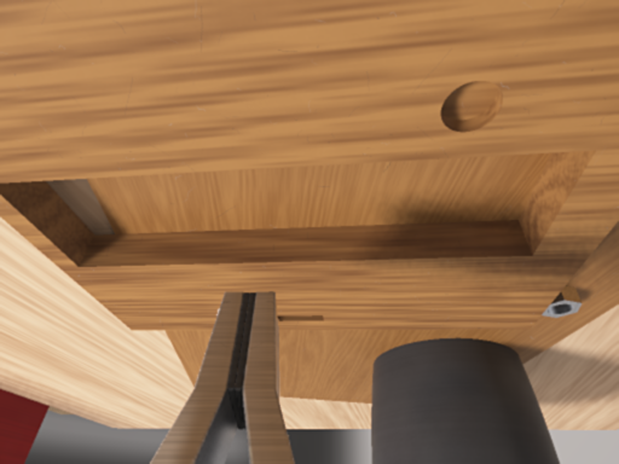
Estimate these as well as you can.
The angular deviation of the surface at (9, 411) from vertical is 0 deg.
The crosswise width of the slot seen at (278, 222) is 0.05m.
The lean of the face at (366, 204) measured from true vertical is 90 deg.
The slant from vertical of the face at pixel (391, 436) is 2 deg.
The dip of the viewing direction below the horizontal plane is 38 deg.
